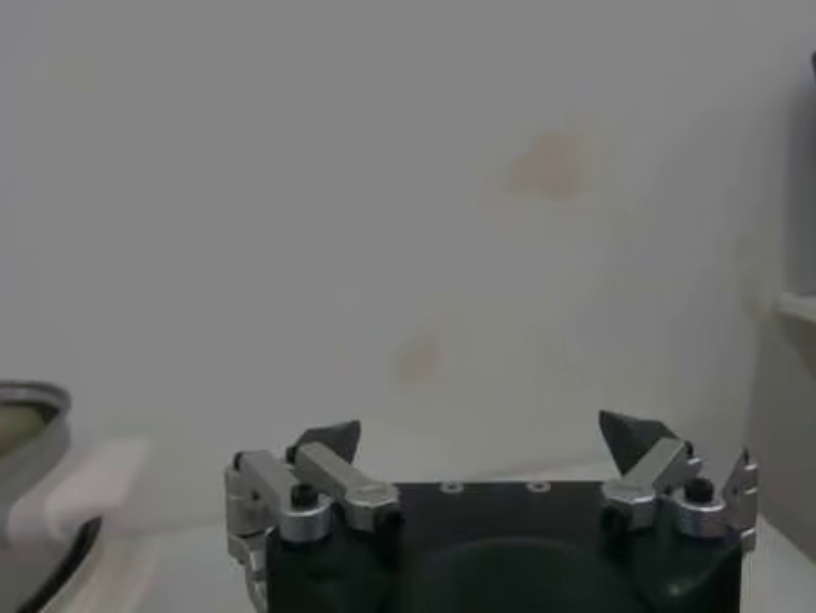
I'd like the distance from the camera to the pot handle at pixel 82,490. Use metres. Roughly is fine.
0.29 m

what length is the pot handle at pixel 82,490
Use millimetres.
88 mm

